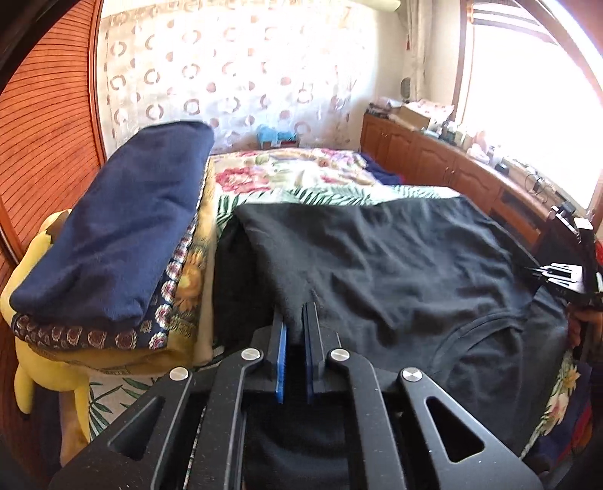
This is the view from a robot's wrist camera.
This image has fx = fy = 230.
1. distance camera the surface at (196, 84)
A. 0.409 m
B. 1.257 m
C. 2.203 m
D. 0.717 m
B.
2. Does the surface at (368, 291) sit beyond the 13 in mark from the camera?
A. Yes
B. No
B.
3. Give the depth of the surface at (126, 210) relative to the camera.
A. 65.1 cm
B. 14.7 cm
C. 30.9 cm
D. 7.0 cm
B.
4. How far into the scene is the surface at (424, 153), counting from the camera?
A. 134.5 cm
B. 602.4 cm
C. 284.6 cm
A.
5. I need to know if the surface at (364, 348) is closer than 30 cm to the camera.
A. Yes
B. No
A.
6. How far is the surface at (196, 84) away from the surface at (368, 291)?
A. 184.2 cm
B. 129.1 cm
A.
